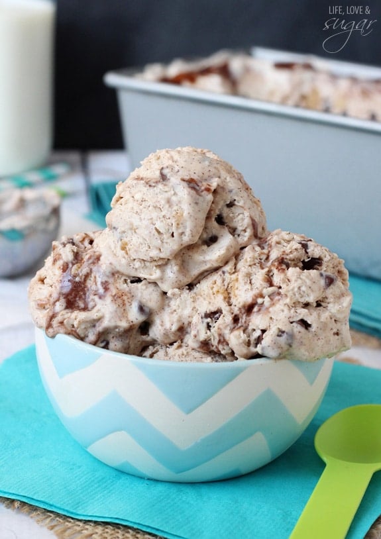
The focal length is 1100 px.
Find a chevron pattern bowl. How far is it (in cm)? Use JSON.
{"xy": [179, 409], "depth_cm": 41.8}
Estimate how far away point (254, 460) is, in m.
0.438
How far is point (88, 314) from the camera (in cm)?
43.8
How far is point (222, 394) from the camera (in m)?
0.415
